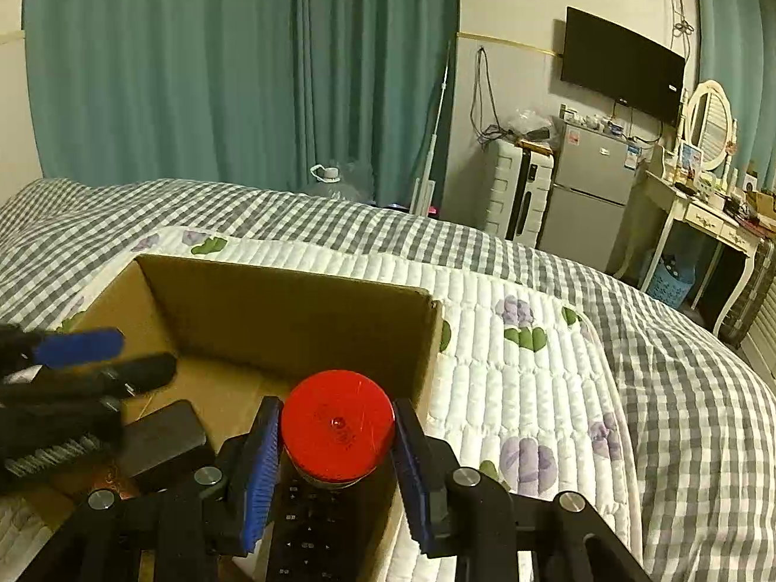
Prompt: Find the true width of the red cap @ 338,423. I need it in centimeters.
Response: 3.4 centimeters

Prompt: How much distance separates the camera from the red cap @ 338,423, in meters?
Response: 0.105 meters

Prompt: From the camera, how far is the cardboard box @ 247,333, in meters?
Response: 0.267 meters

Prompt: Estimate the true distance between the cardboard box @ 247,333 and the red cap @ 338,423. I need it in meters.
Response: 0.176 meters

